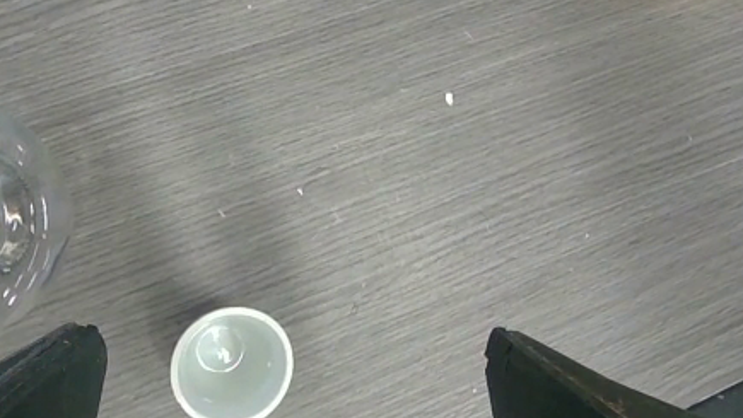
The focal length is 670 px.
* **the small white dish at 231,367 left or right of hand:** Left.
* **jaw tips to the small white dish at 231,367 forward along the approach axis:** 0.05 m.
